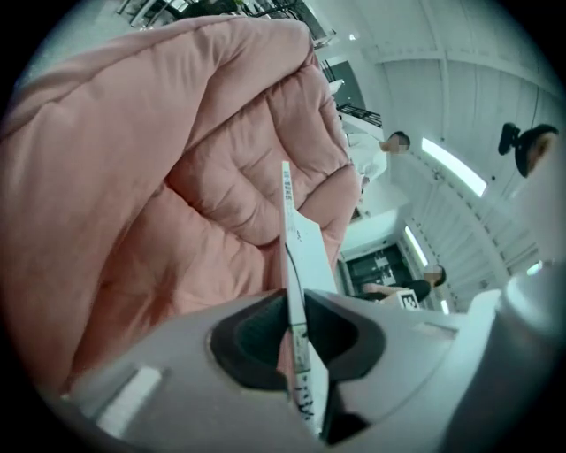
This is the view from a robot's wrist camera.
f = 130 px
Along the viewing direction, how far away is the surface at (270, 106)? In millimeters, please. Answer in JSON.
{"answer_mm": 242}
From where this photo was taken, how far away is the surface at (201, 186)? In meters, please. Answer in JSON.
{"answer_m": 0.239}
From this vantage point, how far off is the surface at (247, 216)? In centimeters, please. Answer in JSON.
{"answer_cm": 34.8}
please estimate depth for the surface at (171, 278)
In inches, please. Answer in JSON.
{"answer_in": 7.0}
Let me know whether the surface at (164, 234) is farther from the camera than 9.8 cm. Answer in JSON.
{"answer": true}
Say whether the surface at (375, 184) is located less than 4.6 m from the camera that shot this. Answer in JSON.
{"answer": true}
